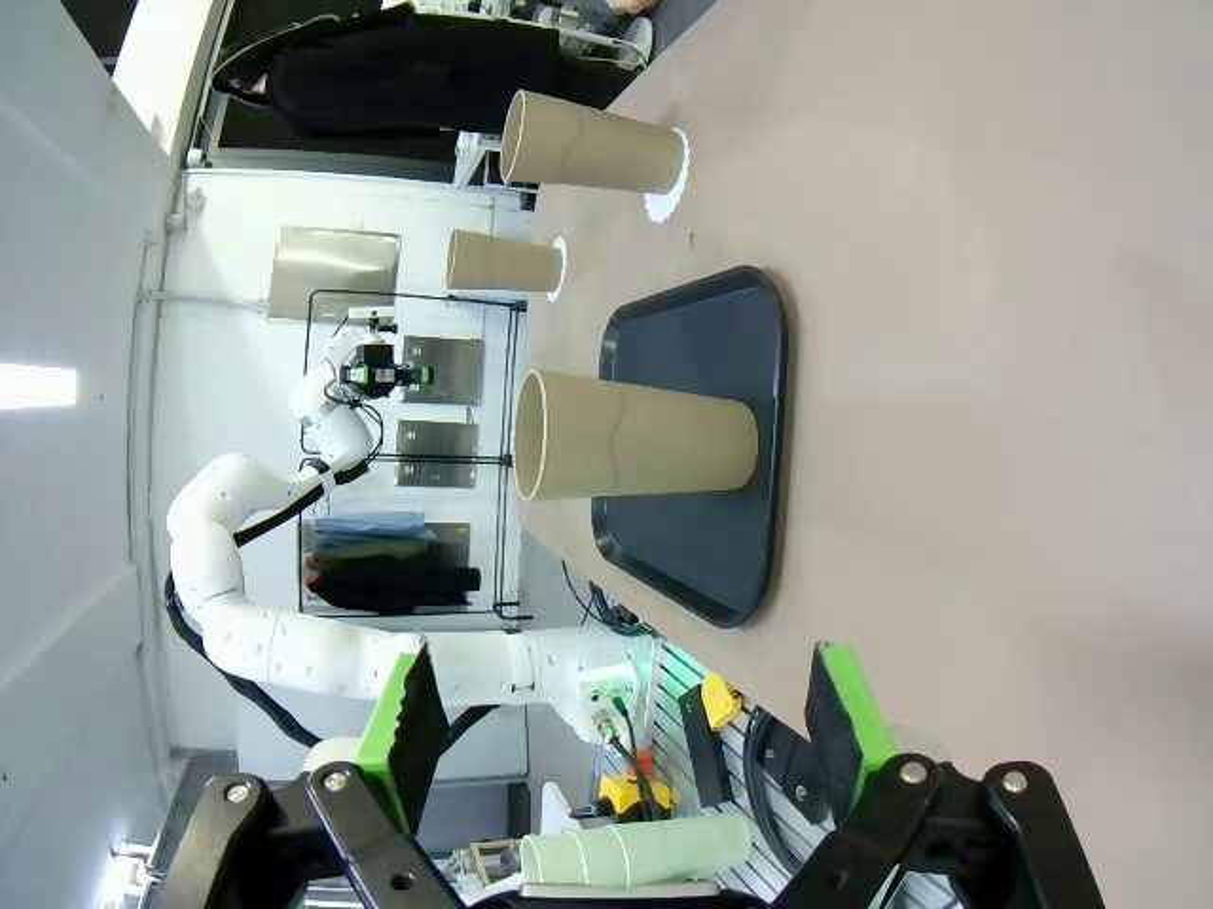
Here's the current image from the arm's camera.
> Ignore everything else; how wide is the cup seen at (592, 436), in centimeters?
Close to 7.1 cm.
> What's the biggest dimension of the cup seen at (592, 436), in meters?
I make the cup seen at (592, 436) about 0.171 m.
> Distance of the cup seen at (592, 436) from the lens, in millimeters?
It's 421 mm away.
